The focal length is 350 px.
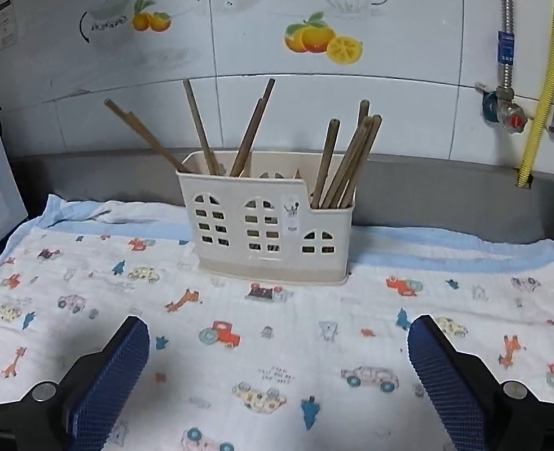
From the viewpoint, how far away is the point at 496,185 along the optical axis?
42.5cm

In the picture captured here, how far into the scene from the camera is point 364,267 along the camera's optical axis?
44.1 cm

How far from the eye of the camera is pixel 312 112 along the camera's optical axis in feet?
1.500

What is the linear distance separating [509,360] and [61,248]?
0.653 metres

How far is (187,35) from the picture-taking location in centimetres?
42.3

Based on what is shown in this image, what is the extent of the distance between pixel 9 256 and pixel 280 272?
0.489 m

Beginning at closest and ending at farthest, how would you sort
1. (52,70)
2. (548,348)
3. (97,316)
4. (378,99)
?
(548,348) < (97,316) < (378,99) < (52,70)

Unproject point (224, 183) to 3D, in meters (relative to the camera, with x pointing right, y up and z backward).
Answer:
(-0.055, 0.043, -0.361)

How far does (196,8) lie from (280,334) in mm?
428

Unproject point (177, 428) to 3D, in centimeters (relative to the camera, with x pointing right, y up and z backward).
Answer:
(-9.0, -18.3, -26.7)

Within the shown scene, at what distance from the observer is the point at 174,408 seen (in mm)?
284

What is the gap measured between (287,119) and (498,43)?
310 millimetres

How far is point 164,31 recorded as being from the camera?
0.424 m

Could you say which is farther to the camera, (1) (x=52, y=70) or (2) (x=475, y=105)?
(1) (x=52, y=70)

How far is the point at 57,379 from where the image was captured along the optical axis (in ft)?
0.982

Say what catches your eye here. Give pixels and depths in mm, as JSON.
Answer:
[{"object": "holder", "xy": [266, 225], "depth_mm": 382}]

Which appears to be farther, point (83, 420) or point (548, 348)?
point (548, 348)

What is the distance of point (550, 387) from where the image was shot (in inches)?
9.86
